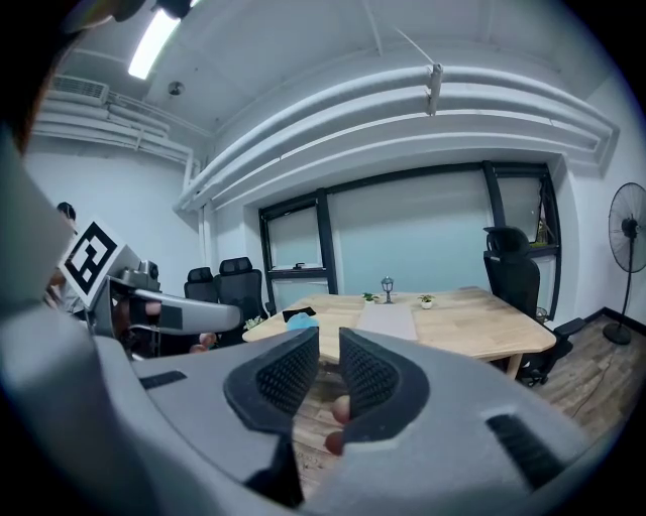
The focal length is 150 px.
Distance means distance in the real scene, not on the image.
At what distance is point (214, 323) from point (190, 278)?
2.192 meters

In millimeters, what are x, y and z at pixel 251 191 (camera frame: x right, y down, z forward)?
(-846, -721, 1618)

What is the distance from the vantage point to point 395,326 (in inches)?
21.08

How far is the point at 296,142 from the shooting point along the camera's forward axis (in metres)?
1.010

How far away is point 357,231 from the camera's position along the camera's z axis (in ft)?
4.912

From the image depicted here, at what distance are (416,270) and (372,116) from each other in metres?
1.295

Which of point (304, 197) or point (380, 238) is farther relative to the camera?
point (304, 197)

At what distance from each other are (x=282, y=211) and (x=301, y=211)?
0.836 feet

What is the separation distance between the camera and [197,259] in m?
1.935

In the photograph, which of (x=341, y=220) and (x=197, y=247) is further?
(x=197, y=247)

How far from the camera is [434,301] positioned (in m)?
0.782

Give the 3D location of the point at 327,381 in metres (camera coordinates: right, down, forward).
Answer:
(0.030, 1.094, 1.068)

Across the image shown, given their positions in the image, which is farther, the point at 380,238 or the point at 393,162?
the point at 380,238

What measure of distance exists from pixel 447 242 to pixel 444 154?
74.1cm

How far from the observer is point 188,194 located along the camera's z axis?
4.518ft

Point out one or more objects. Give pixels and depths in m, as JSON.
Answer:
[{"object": "folder", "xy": [386, 321], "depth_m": 0.579}]

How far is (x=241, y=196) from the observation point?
5.576ft

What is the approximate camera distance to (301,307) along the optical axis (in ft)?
3.365
